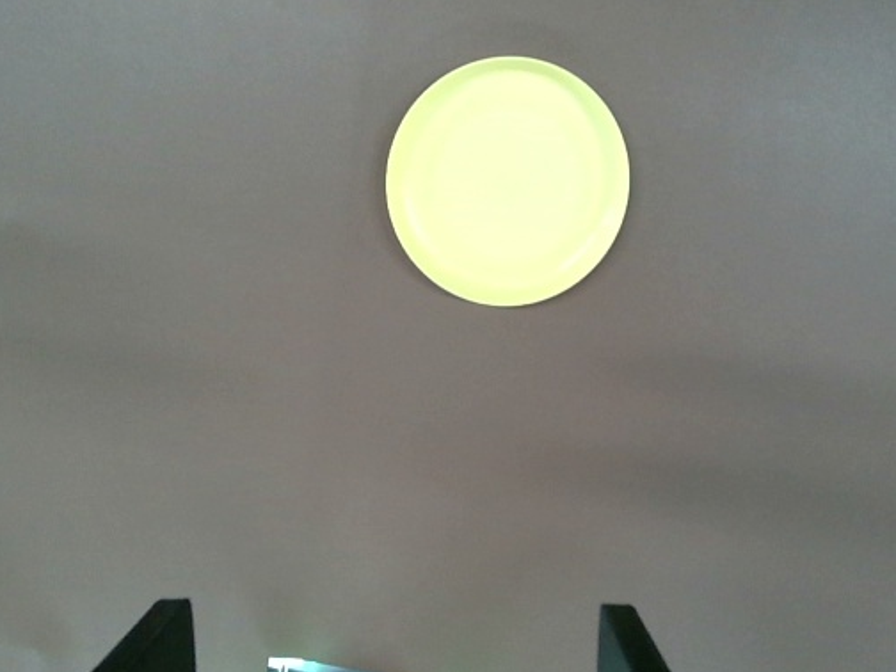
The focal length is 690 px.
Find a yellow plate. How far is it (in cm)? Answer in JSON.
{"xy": [509, 164], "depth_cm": 53.1}
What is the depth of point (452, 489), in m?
0.625
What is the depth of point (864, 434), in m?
0.585
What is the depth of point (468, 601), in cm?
66.2
